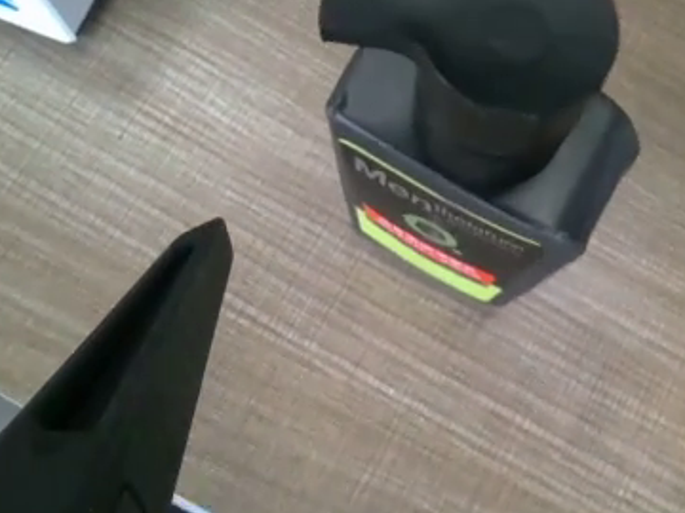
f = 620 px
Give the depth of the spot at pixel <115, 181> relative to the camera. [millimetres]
~239 mm
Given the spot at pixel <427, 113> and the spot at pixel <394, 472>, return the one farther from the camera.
the spot at pixel <394, 472>
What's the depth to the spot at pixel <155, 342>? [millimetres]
~91 mm
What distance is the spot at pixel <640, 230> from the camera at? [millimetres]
~222 mm
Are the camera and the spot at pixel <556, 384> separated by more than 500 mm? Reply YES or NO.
NO
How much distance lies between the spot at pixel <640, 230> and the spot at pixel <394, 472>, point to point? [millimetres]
~126 mm
